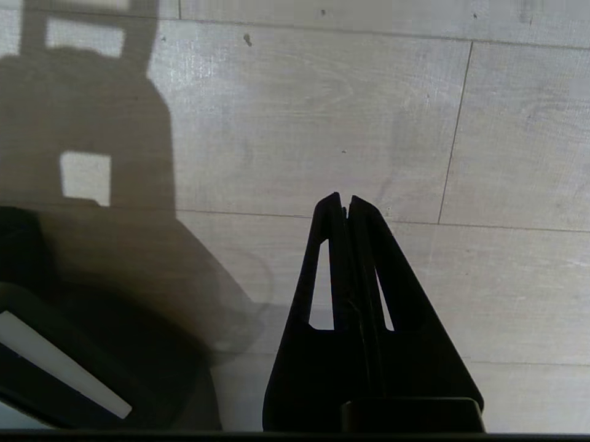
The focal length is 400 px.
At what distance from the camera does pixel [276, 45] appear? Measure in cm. 39.5 centimeters
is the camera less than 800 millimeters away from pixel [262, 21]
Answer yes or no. yes
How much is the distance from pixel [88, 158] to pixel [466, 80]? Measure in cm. 41.2 centimeters
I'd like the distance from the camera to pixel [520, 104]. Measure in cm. 40.6 centimeters
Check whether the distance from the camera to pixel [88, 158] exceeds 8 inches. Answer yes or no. yes
